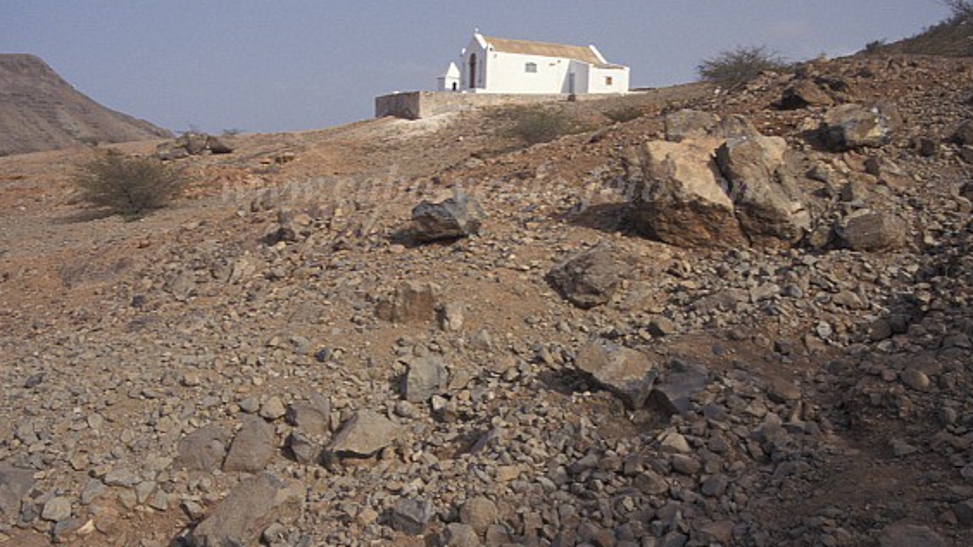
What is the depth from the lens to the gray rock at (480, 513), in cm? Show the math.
Opposite edges: (464, 502), (495, 524)
True size across the view: about 21.2 cm
Size in the image = sqrt((495 - 464)^2 + (524 - 502)^2) = 38 px
Focal length: about 670 px
Depth = focal length * true size / size in the image = 670 * 21.2 / 38 = 373.8 cm
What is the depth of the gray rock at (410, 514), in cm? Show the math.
Opposite edges: (386, 516), (433, 516)
True size across the view: about 26.4 cm
Size in the image = 433 - 386 = 47 px
Depth = focal length * true size / size in the image = 670 * 26.4 / 47 = 376.3 cm
